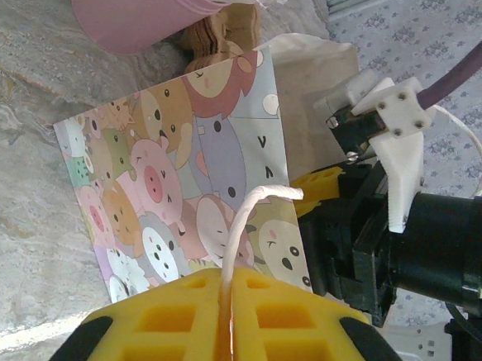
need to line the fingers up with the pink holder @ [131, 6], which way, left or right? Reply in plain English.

Should be left.

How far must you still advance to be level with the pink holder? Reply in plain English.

27.0 centimetres or so.

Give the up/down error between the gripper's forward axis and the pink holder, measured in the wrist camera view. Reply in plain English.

That's 7.5 centimetres up, gripper frame.

